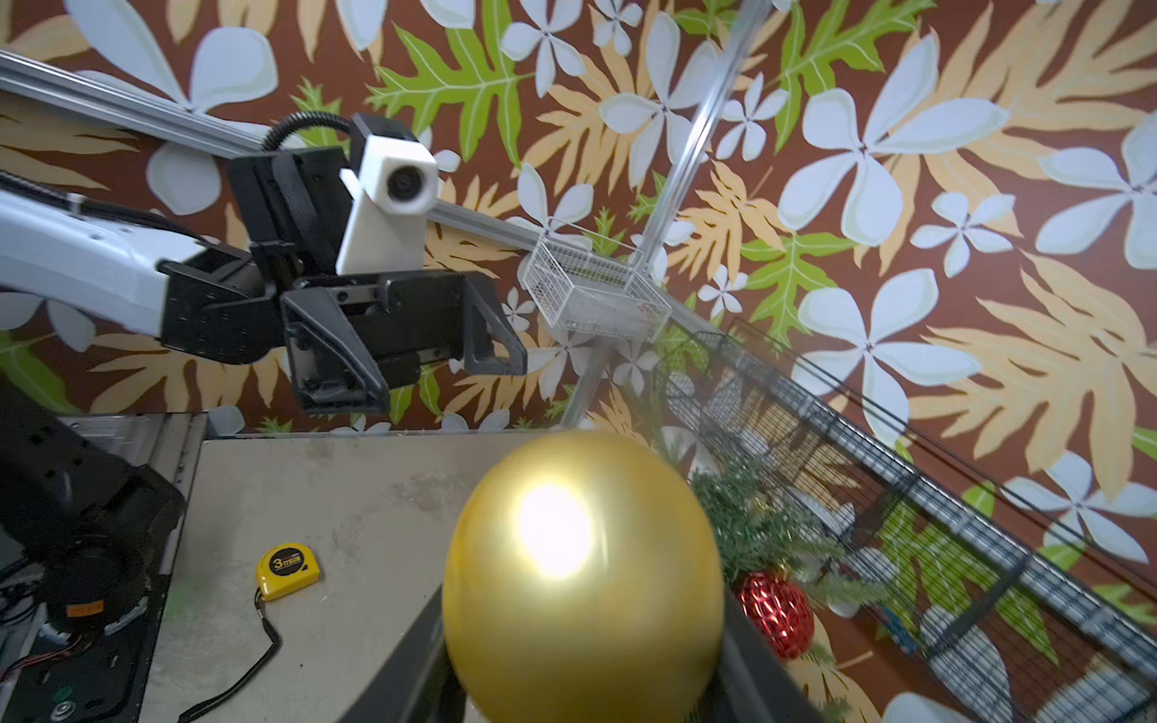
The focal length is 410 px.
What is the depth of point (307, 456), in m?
0.657
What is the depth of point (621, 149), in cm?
77.2
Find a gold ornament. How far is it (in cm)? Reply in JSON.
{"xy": [582, 576], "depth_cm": 6.5}
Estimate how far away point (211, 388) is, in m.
0.630
